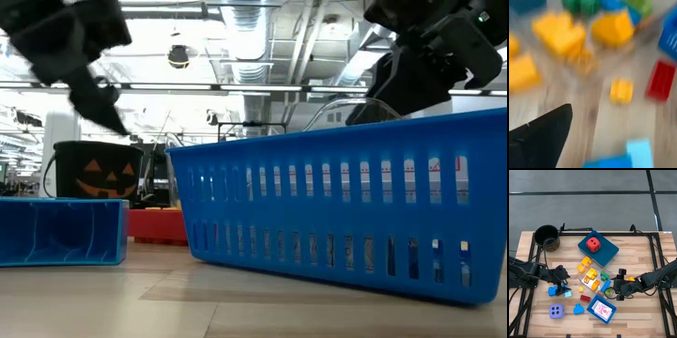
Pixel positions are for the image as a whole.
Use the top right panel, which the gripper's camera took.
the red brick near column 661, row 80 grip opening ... 3.5 cm
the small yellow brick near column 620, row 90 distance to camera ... 22.0 cm
